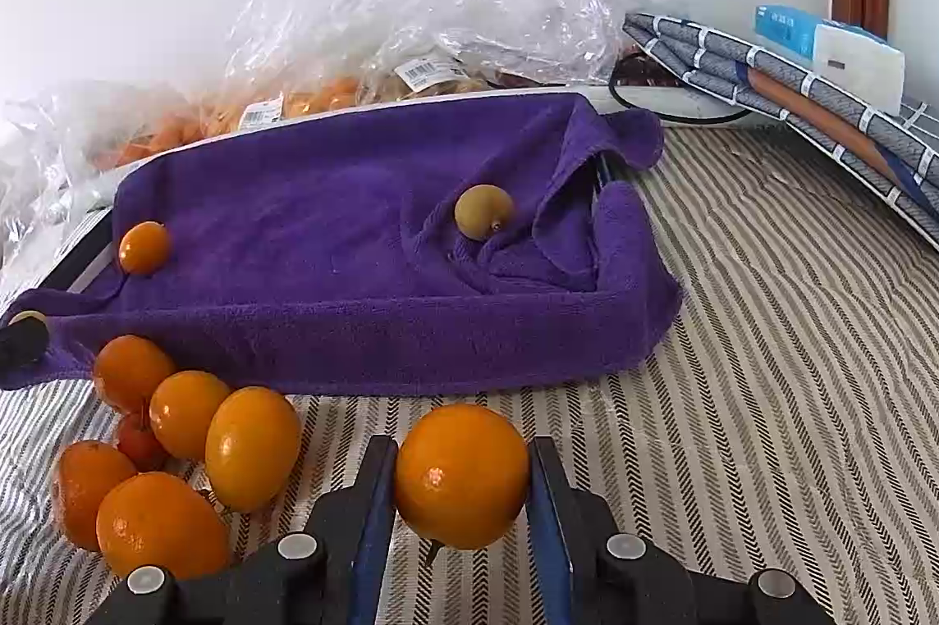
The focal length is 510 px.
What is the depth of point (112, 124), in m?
0.378
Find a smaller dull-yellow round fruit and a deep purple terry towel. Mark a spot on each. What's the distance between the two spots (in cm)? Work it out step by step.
Smaller dull-yellow round fruit: at (485, 209), depth ≈ 22.6 cm
Deep purple terry towel: at (321, 265), depth ≈ 24.5 cm
Offset in the image plane ≈ 8.4 cm
Depth offset = 24.5 - 22.6 = 1.9 cm
Total distance = sqrt(offset in the image plane^2 + depth offset^2) = sqrt(8.4^2 + 1.9^2) = 8.6 cm
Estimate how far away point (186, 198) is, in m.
0.338
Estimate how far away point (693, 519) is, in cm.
13.0
